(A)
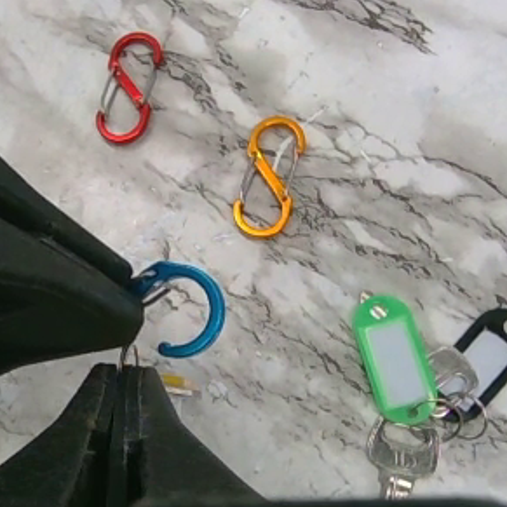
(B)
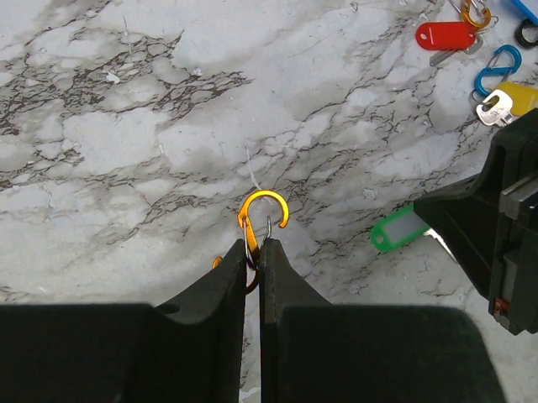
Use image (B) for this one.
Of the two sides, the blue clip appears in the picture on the right.
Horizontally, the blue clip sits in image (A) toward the left.
